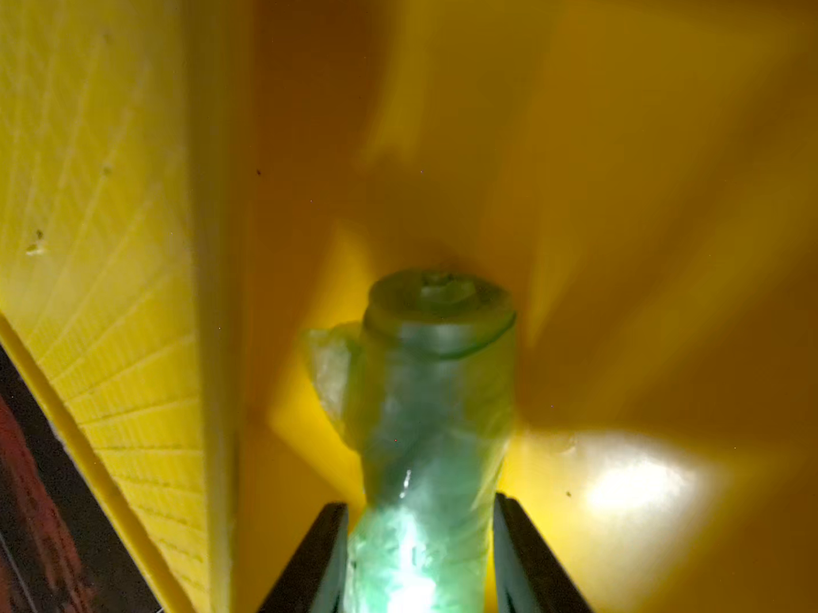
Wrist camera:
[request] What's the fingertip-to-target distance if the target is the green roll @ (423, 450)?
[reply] roughly 23 millimeters
